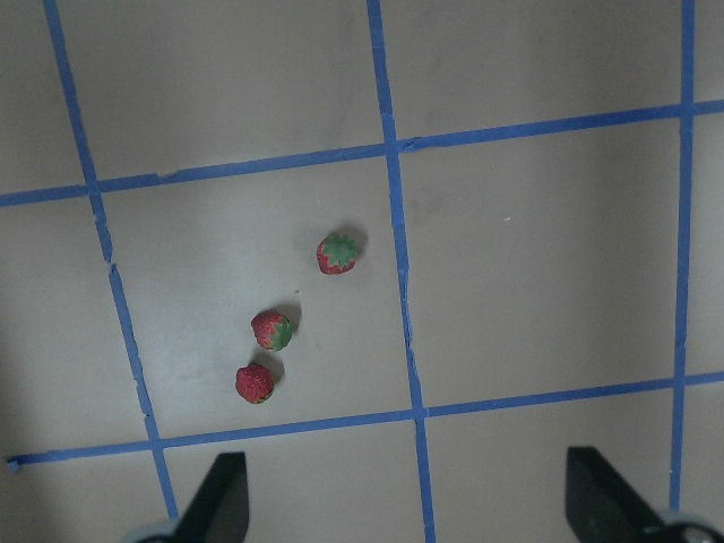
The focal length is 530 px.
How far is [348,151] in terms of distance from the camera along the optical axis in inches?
16.66

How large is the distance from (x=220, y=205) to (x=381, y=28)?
7.41 inches

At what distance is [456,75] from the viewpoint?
1.342 ft

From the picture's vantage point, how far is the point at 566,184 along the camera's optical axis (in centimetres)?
43.2

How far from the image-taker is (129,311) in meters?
0.454

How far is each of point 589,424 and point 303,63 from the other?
15.94 inches

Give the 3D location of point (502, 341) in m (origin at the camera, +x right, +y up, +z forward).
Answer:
(0.123, -0.060, 0.466)

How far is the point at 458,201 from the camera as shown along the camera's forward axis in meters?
0.434

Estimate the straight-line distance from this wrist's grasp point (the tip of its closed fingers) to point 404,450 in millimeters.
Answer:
350

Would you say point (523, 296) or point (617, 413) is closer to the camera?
point (523, 296)

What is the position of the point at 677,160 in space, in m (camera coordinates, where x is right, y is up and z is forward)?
(0.255, 0.092, 0.427)

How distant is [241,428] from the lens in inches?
19.09

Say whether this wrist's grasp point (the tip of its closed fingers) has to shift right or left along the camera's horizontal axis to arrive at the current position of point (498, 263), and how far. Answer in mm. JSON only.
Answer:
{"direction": "right", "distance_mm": 102}

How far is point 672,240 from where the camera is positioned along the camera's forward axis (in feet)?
1.458

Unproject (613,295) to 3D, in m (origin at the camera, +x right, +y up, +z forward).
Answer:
(0.217, -0.020, 0.456)

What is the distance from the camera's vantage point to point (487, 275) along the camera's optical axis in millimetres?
450

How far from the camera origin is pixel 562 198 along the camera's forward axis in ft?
1.425

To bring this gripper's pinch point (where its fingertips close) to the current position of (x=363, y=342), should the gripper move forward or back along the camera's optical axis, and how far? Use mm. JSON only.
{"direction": "forward", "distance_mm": 305}

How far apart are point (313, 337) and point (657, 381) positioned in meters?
0.315

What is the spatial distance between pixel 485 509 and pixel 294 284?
0.947 feet

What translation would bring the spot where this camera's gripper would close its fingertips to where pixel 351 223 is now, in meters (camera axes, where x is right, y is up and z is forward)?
(-0.023, 0.099, 0.278)

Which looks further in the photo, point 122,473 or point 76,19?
point 122,473

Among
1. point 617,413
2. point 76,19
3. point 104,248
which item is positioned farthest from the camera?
point 617,413

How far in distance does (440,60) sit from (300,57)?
0.355ft

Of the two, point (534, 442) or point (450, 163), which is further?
point (534, 442)

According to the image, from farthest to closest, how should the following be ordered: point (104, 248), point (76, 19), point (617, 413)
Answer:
point (617, 413) > point (104, 248) > point (76, 19)

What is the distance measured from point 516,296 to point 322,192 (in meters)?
0.188
